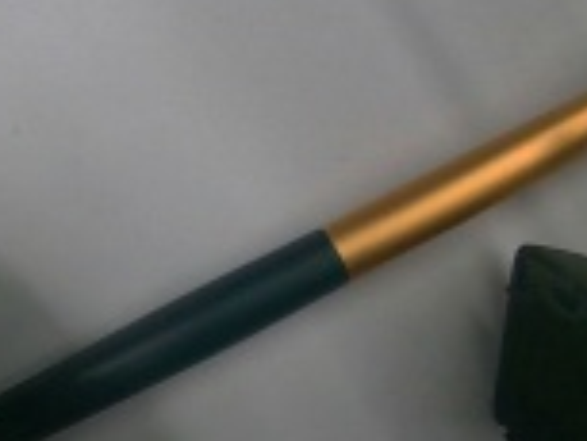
the brush at (462, 174) z-depth (centimeters): 10.0
depth at the spot at pixel (270, 208) (centimeters): 10.4
range to the spot at pixel (550, 124) (centimeters): 10.1
the spot at pixel (496, 21) depth value (centimeters): 10.7
the spot at pixel (493, 362) distance from viewpoint (centimeters): 10.8
Euclidean distance the spot at pixel (40, 21) to the brush at (462, 174) (centimeters): 5.3
lens-to-spot at pixel (178, 247) distance (centimeters): 10.3
